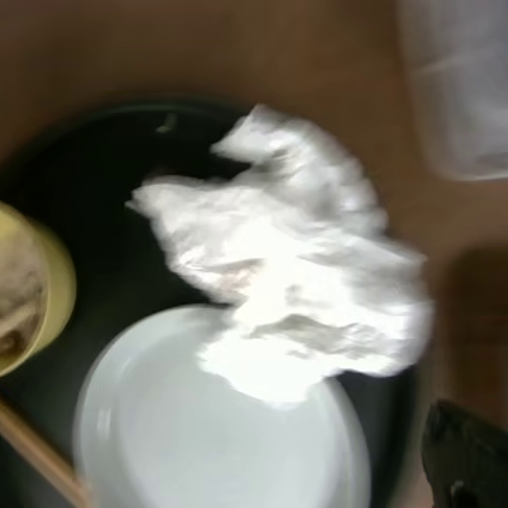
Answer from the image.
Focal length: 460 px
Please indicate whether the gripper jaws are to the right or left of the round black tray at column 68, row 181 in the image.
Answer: Right
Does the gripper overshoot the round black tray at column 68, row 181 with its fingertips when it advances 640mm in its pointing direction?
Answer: Yes
